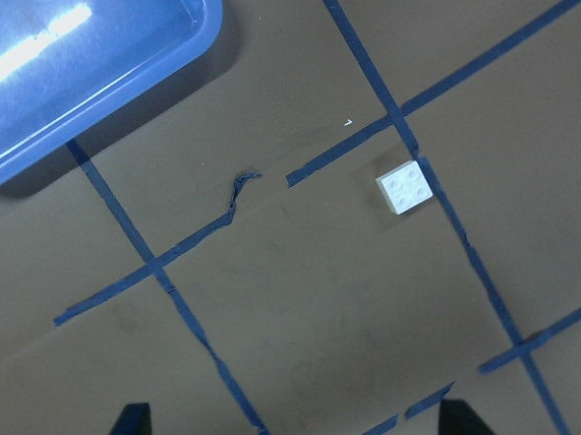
What's the approach distance from the fingertips to the blue tray near x=27, y=71? (in m) 0.240 m.
To aim at the blue tray near x=27, y=71, where should the TCP go, across and up or down? (in m) 0.198 m left and 0.170 m up.
